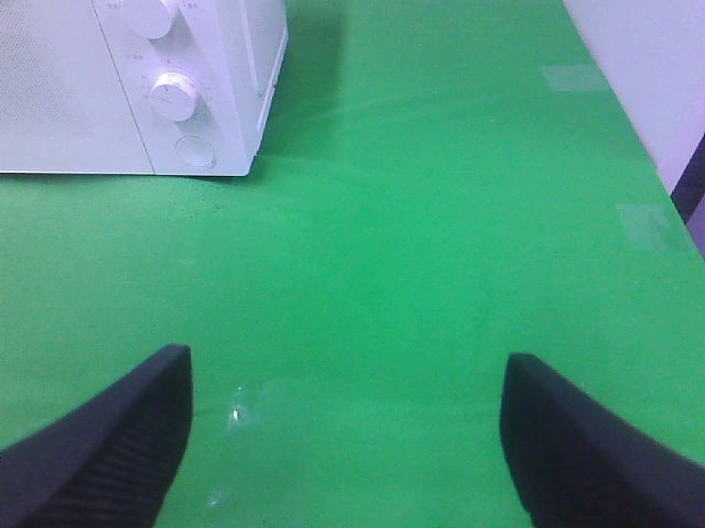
Q: How much distance separates the camera from the spot at pixel 199,261? Round it. Reply in plain English.
A: 0.48 m.
Q: So which is further, the spot at pixel 616,112 or the spot at pixel 193,297? Reply in plain English.
A: The spot at pixel 616,112 is more distant.
Q: How much more distant than the spot at pixel 24,81 is the spot at pixel 255,106? Round it. Reply in plain English.
A: It's 0.07 m deeper.
